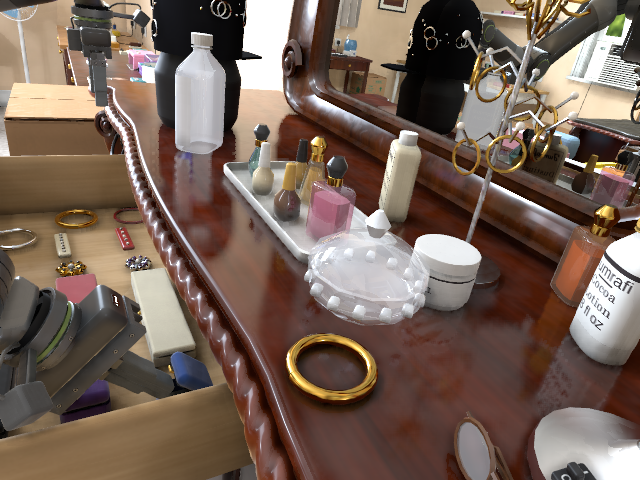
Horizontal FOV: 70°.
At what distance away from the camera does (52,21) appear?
4161 mm

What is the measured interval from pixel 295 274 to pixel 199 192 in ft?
0.773

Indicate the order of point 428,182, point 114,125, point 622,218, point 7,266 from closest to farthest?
point 7,266 → point 622,218 → point 428,182 → point 114,125

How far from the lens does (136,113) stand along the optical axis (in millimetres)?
965

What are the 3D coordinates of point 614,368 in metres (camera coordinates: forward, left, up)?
(0.411, -0.264, -0.115)

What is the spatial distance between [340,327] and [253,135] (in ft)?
2.039

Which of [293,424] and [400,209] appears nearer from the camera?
[293,424]

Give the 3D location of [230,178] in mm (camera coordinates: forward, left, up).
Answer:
(682, 133, 92)

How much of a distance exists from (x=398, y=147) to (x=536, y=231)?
0.209 meters

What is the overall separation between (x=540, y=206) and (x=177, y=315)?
0.502 meters

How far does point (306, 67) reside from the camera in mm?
1117

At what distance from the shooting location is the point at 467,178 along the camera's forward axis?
696 mm

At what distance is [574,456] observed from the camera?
292 millimetres

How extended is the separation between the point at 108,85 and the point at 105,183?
40.6cm

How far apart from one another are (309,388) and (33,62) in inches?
198.02

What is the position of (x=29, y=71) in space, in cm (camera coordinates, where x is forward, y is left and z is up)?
(425.4, 269.6, 156.4)

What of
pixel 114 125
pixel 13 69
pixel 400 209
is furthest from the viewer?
pixel 13 69

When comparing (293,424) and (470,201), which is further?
(470,201)

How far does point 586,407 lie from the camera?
0.362 metres

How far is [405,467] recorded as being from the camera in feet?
0.954

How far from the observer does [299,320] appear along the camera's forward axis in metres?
0.411

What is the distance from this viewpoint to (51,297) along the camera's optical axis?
403mm
